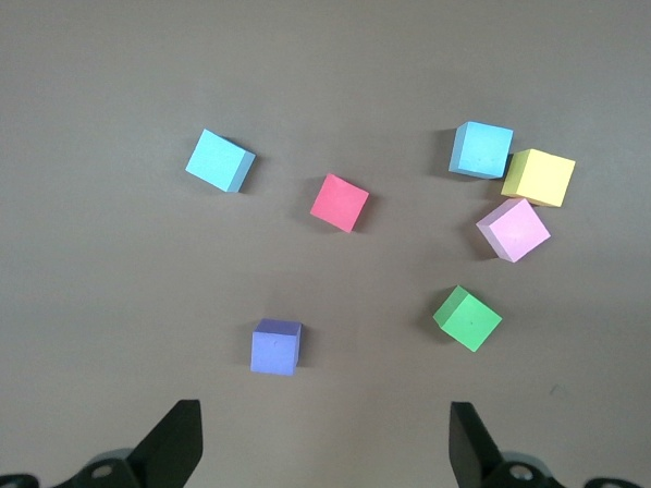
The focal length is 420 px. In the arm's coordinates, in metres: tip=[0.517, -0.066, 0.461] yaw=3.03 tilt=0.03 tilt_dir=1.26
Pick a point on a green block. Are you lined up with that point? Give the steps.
Green block: pixel (463, 316)
Spot straight below the gripper: (347, 270)
Error right in the image ~ 0.157 m
Error up in the image ~ -0.058 m
Image right, in the arm's axes = (cos(yaw), sin(yaw)) = (cos(3.03), sin(3.03)) = (-0.994, 0.111)
Image up, in the arm's axes = (-sin(yaw), cos(yaw)) = (-0.111, -0.994)
Move = error right * image right + error up * image up = 0.157 * (-0.994, 0.111) + (-0.058) * (-0.111, -0.994) = (-0.150, 0.075) m
Target = tip + move = (0.517, -0.066) + (-0.150, 0.075) = (0.367, 0.009) m
Length of the move = sqrt((-0.150)**2 + 0.075**2) = 0.168 m
Lined up (within 0.02 m)? 0.168 >= 0.02, so no
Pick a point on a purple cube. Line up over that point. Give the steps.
Purple cube: pixel (277, 337)
Spot straight below the gripper: (347, 270)
Error right in the image ~ -0.098 m
Error up in the image ~ -0.085 m
Image right, in the arm's axes = (cos(yaw), sin(yaw)) = (cos(3.03), sin(3.03)) = (-0.994, 0.111)
Image up, in the arm's axes = (-sin(yaw), cos(yaw)) = (-0.111, -0.994)
Move = error right * image right + error up * image up = -0.098 * (-0.994, 0.111) + (-0.085) * (-0.111, -0.994) = (0.107, 0.074) m
Target = tip + move = (0.517, -0.066) + (0.107, 0.074) = (0.624, 0.008) m
Length of the move = sqrt(0.107**2 + 0.074**2) = 0.130 m
Lined up before the move (within 0.02 m)? 0.130 >= 0.02, so no
